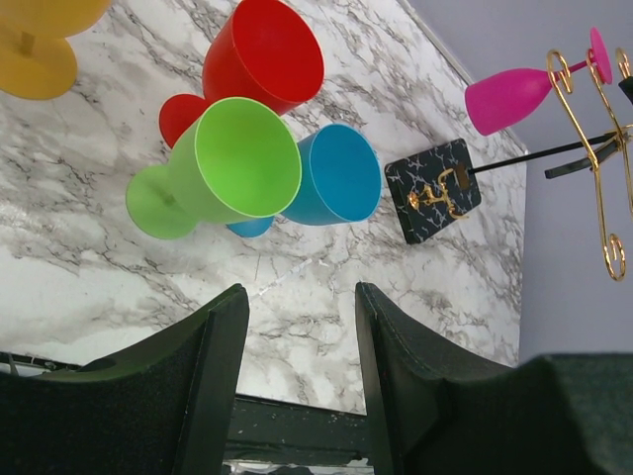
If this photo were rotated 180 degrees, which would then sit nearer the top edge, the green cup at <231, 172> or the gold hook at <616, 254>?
the gold hook
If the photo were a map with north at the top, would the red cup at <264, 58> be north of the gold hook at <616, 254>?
yes
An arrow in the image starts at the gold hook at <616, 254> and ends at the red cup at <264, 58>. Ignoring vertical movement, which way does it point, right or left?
left
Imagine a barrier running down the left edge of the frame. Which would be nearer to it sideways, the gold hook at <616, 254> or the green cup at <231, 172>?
the green cup
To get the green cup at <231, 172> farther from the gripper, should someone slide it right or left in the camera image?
left
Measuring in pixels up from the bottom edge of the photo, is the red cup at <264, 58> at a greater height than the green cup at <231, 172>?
yes
